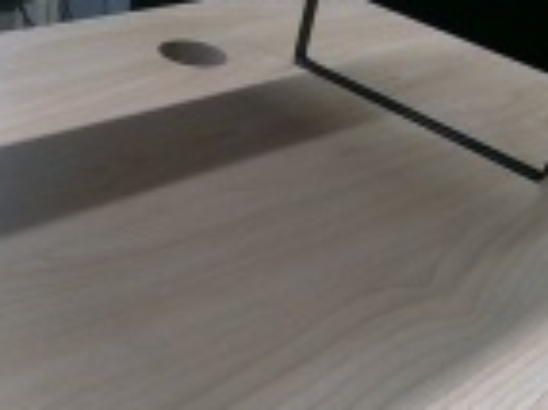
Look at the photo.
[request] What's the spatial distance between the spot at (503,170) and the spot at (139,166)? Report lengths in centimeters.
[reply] Approximately 27.0 cm.
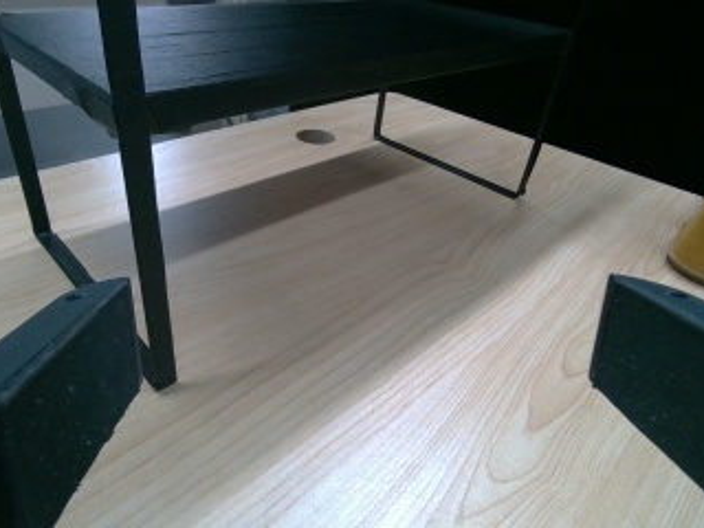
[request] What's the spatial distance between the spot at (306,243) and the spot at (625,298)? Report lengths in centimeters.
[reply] Approximately 39.5 cm.
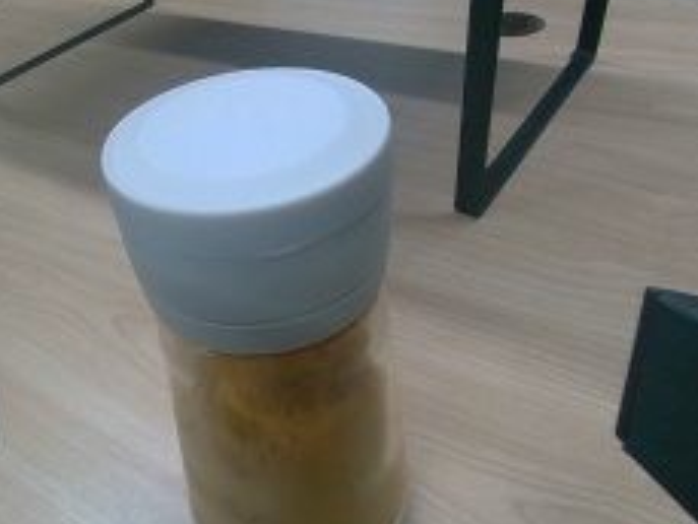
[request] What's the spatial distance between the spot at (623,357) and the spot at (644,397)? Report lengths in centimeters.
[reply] Approximately 23.4 cm.
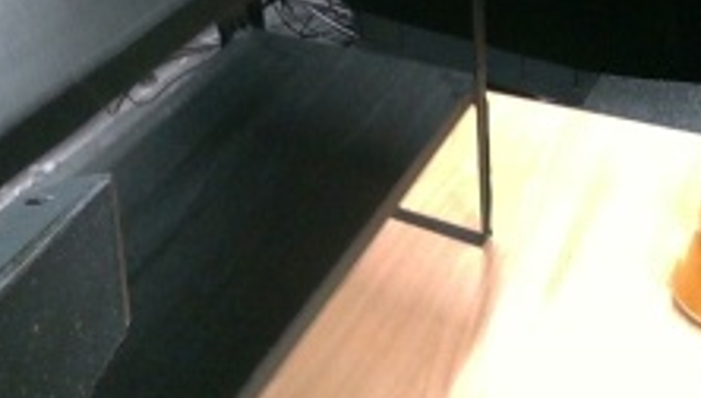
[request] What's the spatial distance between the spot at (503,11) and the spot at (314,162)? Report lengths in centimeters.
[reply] Approximately 69.6 cm.
